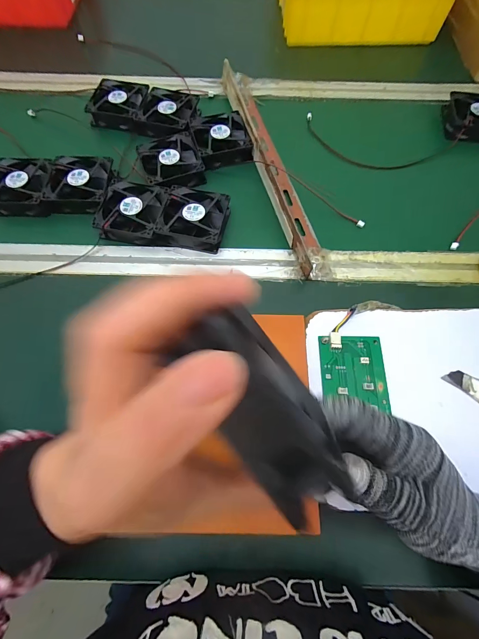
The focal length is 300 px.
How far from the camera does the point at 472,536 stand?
0.172 m

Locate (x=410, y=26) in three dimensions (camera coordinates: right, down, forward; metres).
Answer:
(0.302, -0.518, 0.536)

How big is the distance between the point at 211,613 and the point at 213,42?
1.210 metres

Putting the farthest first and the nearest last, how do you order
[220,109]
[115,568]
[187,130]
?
[220,109], [187,130], [115,568]

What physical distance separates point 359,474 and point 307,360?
154 millimetres

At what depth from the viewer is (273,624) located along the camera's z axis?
19.5cm

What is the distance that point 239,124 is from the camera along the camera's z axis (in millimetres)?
453

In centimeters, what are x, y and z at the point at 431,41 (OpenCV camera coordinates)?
(35.1, -50.6, 55.4)

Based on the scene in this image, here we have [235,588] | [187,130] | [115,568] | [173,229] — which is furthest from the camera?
[187,130]

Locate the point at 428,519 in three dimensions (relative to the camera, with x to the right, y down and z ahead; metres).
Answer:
(0.104, 0.110, 0.168)

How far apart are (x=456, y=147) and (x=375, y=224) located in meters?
0.151

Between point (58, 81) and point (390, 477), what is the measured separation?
70.6cm

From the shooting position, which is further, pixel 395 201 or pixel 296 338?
pixel 395 201

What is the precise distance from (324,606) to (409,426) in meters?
0.144

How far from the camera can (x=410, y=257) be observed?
0.384 metres

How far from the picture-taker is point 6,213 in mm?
406

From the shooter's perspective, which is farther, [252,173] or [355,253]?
[252,173]

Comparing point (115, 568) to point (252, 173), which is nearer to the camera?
point (115, 568)

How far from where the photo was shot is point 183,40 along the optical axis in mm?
860

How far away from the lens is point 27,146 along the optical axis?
453 millimetres

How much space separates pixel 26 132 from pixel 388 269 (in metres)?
0.567

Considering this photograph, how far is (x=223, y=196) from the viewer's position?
39.3cm

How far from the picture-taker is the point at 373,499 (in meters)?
0.173
